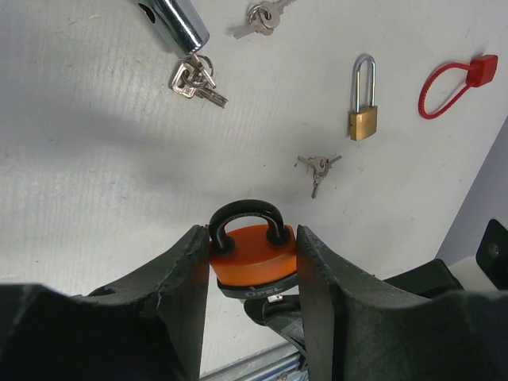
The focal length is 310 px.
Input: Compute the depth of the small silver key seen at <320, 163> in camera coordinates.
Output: 0.29 meters
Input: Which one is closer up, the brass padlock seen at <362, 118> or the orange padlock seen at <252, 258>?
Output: The orange padlock
